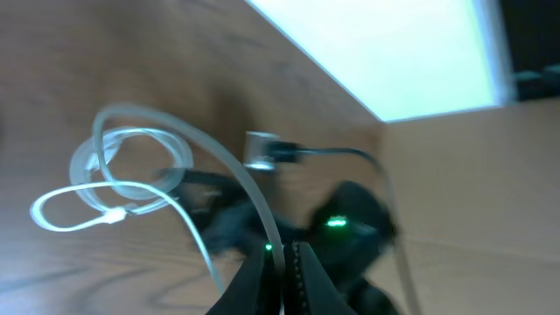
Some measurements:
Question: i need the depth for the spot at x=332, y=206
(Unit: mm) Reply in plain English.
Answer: The camera sees the spot at x=332, y=206 at a depth of 232 mm.

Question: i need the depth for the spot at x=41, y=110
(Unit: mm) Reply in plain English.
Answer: The camera sees the spot at x=41, y=110 at a depth of 335 mm.

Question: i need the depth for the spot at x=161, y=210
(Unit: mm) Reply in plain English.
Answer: The camera sees the spot at x=161, y=210 at a depth of 436 mm.

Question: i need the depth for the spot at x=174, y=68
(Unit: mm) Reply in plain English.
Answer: The camera sees the spot at x=174, y=68 at a depth of 461 mm.

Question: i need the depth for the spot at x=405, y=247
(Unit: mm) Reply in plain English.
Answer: The camera sees the spot at x=405, y=247 at a depth of 871 mm.

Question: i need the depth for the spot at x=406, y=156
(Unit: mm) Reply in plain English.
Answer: The camera sees the spot at x=406, y=156 at a depth of 950 mm.

